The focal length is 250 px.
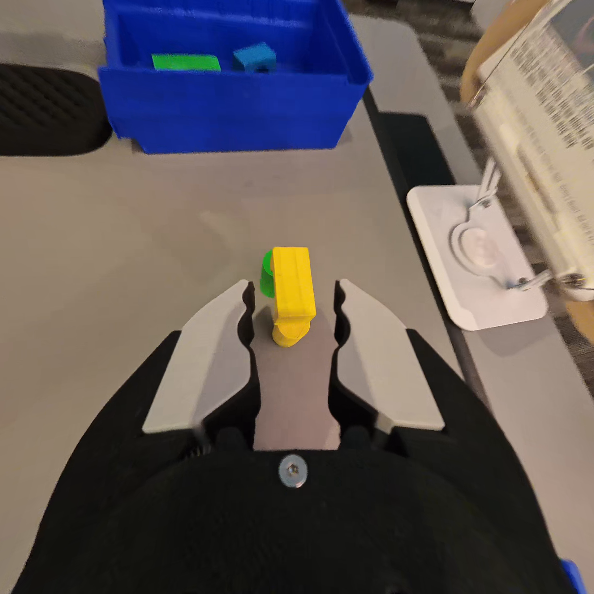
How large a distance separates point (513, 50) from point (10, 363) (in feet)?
1.77

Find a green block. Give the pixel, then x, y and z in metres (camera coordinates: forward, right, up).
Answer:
[186, 62], at (0.359, -0.160, 0.337)

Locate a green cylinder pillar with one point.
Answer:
[266,276]

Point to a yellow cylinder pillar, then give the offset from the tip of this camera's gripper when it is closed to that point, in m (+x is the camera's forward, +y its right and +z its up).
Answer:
[289, 334], offset (0.071, -0.005, -0.039)

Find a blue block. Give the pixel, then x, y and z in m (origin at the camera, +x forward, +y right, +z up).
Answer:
[255,58], at (0.366, -0.061, 0.351)

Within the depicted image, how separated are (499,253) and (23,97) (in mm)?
641

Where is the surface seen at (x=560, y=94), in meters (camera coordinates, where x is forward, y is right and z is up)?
(0.206, 0.218, 0.167)

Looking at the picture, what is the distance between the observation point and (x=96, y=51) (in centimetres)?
35.8

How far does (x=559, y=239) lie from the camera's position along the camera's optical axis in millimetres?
197

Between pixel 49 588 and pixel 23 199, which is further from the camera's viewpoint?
pixel 23 199

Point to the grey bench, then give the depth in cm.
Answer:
(128, 241), 28.0 cm

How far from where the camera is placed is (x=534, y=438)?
294 millimetres

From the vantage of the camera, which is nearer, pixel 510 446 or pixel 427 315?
pixel 510 446

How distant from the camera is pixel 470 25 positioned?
224.8cm

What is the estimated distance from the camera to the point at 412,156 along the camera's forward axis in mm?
411

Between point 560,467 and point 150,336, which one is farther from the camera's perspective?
point 560,467

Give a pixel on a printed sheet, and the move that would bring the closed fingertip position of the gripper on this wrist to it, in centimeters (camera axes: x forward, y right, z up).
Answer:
(546, 106), offset (6.7, 21.4, 15.6)

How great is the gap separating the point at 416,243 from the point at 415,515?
36.5 centimetres

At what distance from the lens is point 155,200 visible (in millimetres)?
302

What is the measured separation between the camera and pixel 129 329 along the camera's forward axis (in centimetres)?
25.1

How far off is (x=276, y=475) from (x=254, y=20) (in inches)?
21.31

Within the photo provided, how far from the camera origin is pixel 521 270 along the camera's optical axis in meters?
0.36

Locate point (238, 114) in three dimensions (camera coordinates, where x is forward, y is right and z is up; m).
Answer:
(0.290, -0.068, 0.213)
